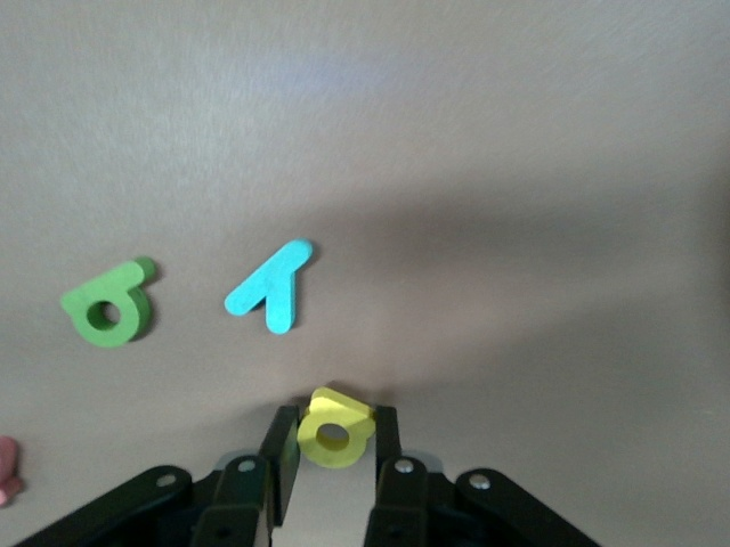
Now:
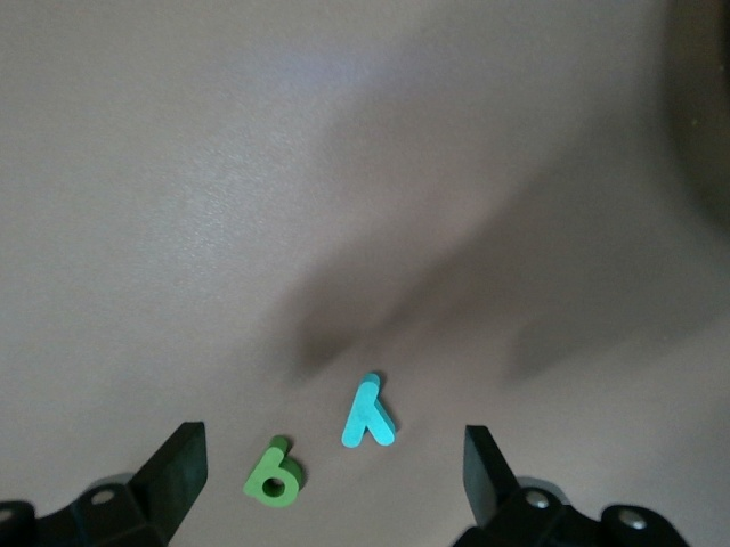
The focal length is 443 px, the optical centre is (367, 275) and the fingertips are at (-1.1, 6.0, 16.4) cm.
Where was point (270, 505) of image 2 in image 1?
[85, 337]
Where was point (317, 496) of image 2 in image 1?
[151, 356]
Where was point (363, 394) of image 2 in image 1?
[284, 256]
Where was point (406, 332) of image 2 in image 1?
[373, 217]
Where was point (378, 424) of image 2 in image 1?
[280, 304]
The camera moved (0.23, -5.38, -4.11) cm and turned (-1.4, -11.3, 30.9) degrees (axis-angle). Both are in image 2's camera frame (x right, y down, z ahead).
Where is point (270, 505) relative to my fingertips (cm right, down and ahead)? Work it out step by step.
Same point in image 1: (85, 337)
Lens distortion: small
Without the rotation = (85, 337) rotated by (1.4, 11.3, -30.9) degrees = (253, 423)
Parallax in y = 423 - 505 = -82 px
Pixels from centre = 423 - 275 = 148 px
Depth = (focal length · move down - pixels from centre · move ahead) / parallax = (443 · (-5.38) - 148 · (-4.11)) / (-82) = (-2383.34 - (-608.28)) / (-82) = -1775.06 / (-82) = 21.6 cm
Right of the camera ≈ -4.8 cm
Down from the camera ≈ 11.4 cm
Offset = (right, down, depth) - fingertips = (-4.8, 11.4, 21.6) - (-1.1, 6.0, 16.4) = (-3.7, 5.4, 5.2) cm
Is that point where the fingertips would close? no
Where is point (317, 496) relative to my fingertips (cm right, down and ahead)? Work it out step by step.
Same point in image 1: (151, 356)
Lens distortion: small
Without the rotation = (151, 356) rotated by (1.4, 11.3, -30.9) degrees = (311, 412)
Parallax in y = 412 - 496 = -84 px
Pixels from centre = 412 - 275 = 137 px
Depth = (focal length · move down - pixels from centre · move ahead) / parallax = (443 · (-5.38) - 137 · (-4.11)) / (-84) = (-2383.34 - (-563.07)) / (-84) = -1820.27 / (-84) = 21.7 cm
Right of the camera = (x - centre x) · depth / focal length = (317 - 367) · 21.7 / 443 = -2.4 cm
Down from the camera = (y - centre y) · depth / focal length = (496 - 275) · 21.7 / 443 = 10.8 cm
Offset = (right, down, depth) - fingertips = (-2.4, 10.8, 21.7) - (-1.1, 6.0, 16.4) = (-1.3, 4.8, 5.3) cm
Is that point where the fingertips would close? no
